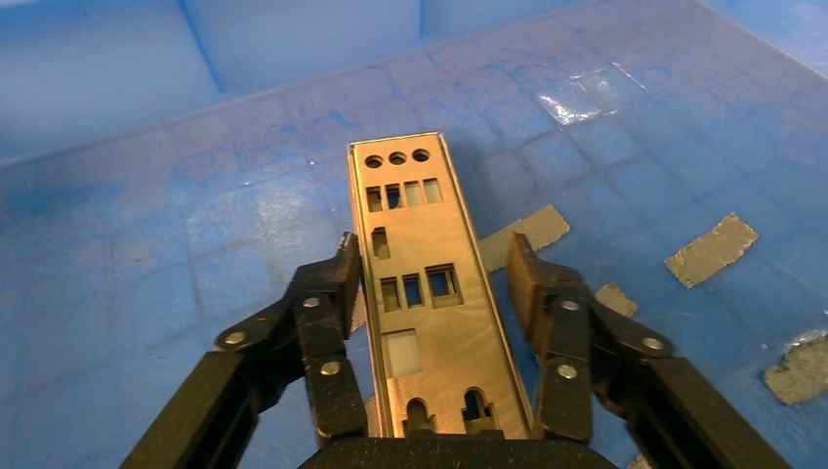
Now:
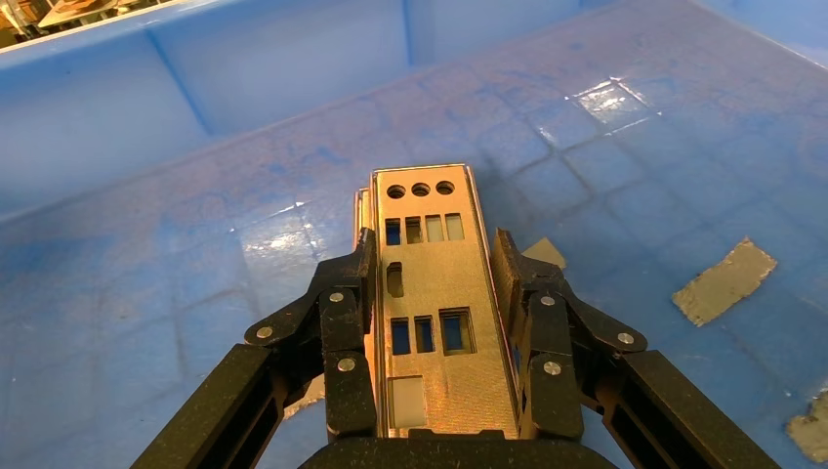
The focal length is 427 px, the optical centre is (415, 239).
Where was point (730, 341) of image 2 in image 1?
[716, 301]
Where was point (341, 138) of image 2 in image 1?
[353, 103]
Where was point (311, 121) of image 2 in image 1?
[323, 85]
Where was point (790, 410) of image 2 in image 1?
[766, 361]
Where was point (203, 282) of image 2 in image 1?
[218, 232]
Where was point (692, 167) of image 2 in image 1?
[686, 148]
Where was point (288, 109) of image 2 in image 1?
[301, 72]
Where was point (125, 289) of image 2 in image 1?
[137, 236]
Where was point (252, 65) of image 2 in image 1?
[270, 24]
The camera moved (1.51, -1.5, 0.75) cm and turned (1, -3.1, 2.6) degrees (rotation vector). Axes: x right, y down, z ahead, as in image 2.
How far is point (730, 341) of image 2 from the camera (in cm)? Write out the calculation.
Match in image 1: (716, 301)
Lens distortion: small
Corrected for the turn = (716, 301) rotated by (-1, 3.1, -2.6) degrees = (756, 296)
Shift in y = 296 - 341 = -45 px
Pixels from centre = 296 - 239 = 57 px
Depth = (focal length × move down - pixels from centre × move ahead) / shift = (427 × (-1.5) - 57 × 0.75) / (-45) = (-640.5 - 42.75) / (-45) = -683.25 / (-45) = 15.2 cm
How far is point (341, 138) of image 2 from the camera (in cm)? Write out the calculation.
Match in image 1: (353, 103)
Lens distortion: small
Corrected for the turn = (353, 103) rotated by (-1, 3.1, -2.6) degrees = (371, 114)
Shift in x = 371 - 341 = 30 px
Pixels from centre = 371 - 415 = -44 px
Depth = (focal length × move right - pixels from centre × move ahead) / shift = (427 × 1.51 - (-44) × 0.75) / 30 = (644.77 - (-33)) / 30 = 677.77 / 30 = 22.6 cm
